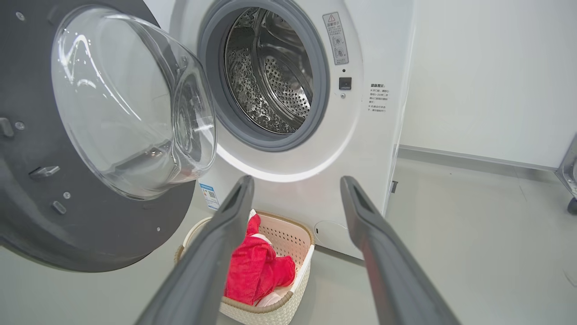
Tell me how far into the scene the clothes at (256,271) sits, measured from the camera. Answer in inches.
18.5 inches

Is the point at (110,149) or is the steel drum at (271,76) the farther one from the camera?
the steel drum at (271,76)

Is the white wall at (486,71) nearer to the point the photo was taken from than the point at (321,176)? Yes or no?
no

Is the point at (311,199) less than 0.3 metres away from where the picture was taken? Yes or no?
no

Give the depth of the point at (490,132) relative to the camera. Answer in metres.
0.734 metres

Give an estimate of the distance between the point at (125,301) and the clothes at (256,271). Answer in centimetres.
39.1 centimetres

